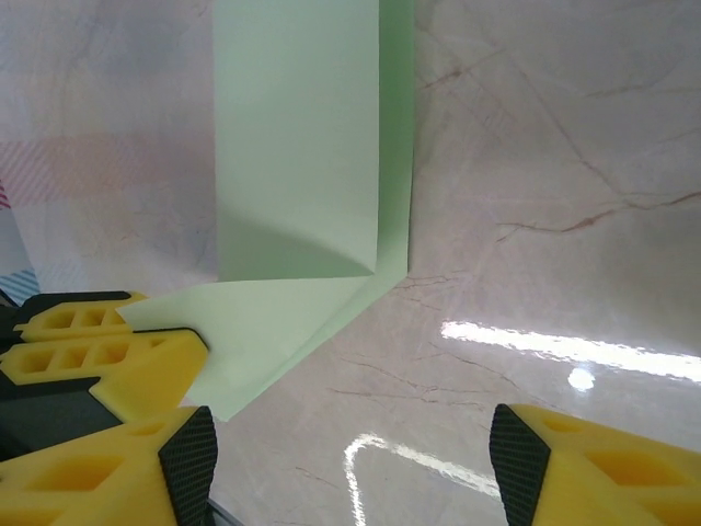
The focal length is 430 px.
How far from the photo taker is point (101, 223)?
1.128ft

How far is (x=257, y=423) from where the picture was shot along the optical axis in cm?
26.5

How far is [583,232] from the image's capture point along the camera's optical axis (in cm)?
11.1

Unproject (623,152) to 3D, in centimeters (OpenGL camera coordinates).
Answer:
(6.5, 2.6, -10.0)

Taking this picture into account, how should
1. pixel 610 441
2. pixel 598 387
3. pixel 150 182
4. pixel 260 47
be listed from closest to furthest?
pixel 610 441, pixel 598 387, pixel 260 47, pixel 150 182

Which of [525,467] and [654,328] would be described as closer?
[525,467]

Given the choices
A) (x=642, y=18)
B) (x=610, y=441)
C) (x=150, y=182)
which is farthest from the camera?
(x=150, y=182)

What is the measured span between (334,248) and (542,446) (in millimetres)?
98

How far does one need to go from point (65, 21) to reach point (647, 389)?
36.4 cm

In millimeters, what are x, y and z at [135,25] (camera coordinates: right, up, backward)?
(-110, 125, -224)

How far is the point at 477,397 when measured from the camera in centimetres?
14.9

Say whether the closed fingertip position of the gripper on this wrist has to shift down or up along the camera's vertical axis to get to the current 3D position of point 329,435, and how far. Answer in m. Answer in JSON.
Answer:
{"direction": "down", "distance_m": 0.051}

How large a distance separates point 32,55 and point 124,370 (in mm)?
328

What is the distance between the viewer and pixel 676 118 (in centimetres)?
9.2

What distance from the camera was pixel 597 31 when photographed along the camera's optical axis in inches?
3.81

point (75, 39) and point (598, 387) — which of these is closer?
point (598, 387)

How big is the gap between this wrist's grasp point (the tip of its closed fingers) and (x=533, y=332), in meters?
0.067

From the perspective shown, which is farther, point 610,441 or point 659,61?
point 659,61

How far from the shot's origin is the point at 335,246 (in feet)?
0.505

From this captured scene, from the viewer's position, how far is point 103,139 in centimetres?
29.3

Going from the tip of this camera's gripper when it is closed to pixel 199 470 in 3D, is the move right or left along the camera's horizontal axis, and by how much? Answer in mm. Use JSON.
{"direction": "left", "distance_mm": 31}

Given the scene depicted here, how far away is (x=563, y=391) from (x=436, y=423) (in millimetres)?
54

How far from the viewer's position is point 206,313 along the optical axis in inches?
6.27

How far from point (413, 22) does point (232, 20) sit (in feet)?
0.281

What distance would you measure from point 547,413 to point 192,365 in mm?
127

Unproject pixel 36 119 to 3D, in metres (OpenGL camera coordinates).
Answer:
(-0.273, 0.128, -0.378)

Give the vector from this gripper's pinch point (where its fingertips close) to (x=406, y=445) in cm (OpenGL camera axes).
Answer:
(2.4, -4.1, -8.8)
